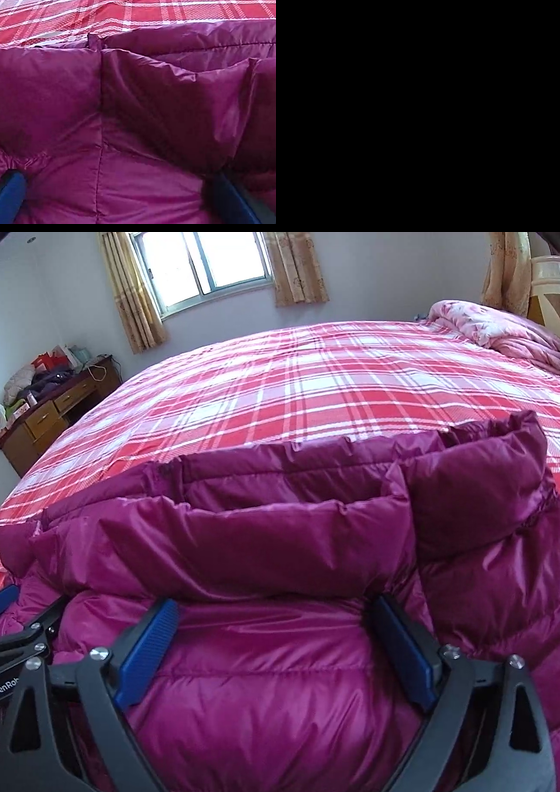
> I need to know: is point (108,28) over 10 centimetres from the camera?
yes
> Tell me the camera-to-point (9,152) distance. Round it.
11 centimetres
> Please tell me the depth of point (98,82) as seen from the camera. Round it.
11 centimetres
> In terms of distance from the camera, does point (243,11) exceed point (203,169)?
yes
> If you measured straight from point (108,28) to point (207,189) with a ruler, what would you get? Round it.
17 centimetres
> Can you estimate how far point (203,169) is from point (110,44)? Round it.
7 centimetres
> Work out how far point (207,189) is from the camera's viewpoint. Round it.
11 centimetres
